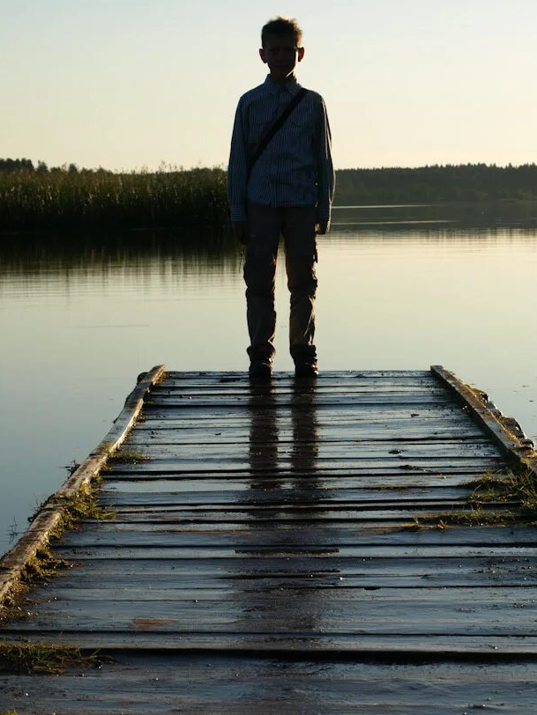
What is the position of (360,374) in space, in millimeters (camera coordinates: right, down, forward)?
(603, 113, 7385)

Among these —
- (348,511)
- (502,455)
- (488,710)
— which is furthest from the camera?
(502,455)

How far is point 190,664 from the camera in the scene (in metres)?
2.64

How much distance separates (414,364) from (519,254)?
1454cm

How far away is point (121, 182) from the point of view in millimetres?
27360

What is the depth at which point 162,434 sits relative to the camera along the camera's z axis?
5559mm

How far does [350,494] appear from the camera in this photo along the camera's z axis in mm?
4249

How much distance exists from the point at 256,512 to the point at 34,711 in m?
1.65

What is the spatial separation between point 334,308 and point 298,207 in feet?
28.8

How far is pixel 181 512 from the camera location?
4.03 m

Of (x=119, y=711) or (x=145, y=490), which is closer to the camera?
(x=119, y=711)

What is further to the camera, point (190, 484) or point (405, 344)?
point (405, 344)

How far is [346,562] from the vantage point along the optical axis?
11.2ft

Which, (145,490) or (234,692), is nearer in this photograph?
(234,692)

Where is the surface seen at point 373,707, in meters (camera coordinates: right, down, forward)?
(0.22, 0.75, 2.40)

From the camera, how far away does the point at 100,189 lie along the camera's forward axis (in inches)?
1043

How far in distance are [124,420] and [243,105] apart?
189 centimetres

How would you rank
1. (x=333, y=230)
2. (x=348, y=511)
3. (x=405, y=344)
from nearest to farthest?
(x=348, y=511), (x=405, y=344), (x=333, y=230)

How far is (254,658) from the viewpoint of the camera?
268 centimetres

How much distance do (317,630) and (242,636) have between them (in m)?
0.19

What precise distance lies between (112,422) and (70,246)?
1738cm

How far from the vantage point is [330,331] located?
13.0 meters

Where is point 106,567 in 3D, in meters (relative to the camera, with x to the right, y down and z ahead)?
(-0.49, 0.63, 3.39)
